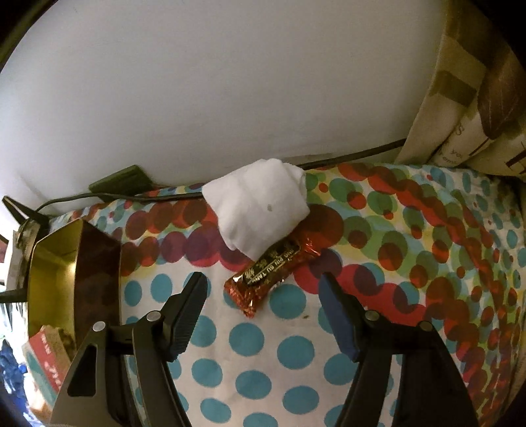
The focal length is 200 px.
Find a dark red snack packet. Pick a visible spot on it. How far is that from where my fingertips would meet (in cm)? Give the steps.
Where the fingertips would meet: at (264, 277), depth: about 12.9 cm
Dark red snack packet: at (249, 285), depth: about 11.9 cm
Forward = object depth - fingertip depth = 11.9 - 12.9 = -1.0 cm
Right of the fingertips: about -0.9 cm
Down from the fingertips: about 0.2 cm
Distance = sqrt(forward^2 + right^2 + down^2) = sqrt((-1.0)^2 + (-0.9)^2 + 0.2^2) = 1.4 cm
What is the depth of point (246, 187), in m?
0.111
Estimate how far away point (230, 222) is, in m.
0.109
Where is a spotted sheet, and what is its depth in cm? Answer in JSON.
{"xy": [430, 242], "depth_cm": 12.3}
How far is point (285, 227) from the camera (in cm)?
11.6
